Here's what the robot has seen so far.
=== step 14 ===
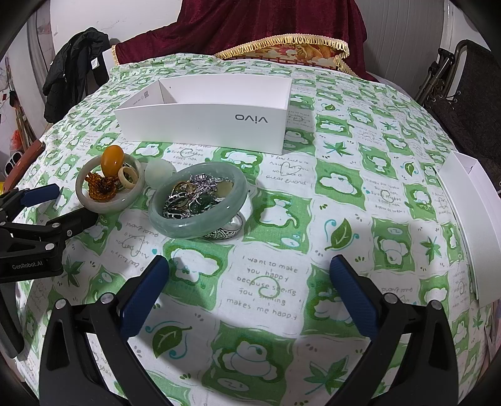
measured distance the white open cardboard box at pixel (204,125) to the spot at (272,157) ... 7 centimeters.
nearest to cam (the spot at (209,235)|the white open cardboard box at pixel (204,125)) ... The spot at (209,235).
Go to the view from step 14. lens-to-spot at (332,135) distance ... 19 centimeters.
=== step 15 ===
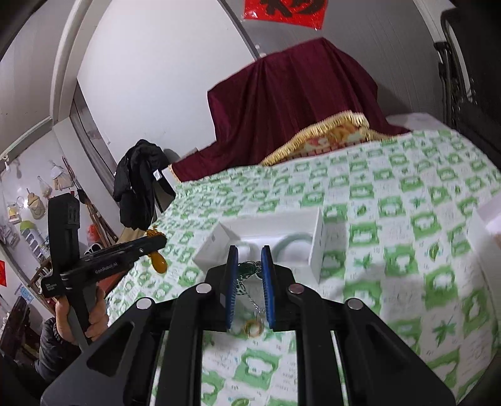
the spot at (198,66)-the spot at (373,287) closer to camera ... The spot at (373,287).
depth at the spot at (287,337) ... 17 centimeters.
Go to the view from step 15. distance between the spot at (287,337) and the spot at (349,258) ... 12 centimeters.
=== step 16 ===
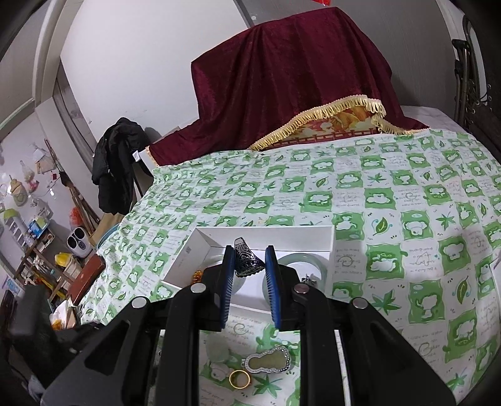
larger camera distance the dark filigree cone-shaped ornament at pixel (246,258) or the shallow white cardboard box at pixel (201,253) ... The shallow white cardboard box.
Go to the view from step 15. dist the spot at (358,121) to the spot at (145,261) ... 62 centimeters.
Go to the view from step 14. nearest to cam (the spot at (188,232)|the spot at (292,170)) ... The spot at (188,232).
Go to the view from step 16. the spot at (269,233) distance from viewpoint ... 21 centimeters.
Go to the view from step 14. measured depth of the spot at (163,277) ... 10 centimeters.
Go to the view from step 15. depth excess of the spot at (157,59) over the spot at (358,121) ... 42 centimeters.
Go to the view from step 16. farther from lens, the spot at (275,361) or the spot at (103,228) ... The spot at (103,228).
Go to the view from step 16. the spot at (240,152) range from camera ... 49 centimeters.
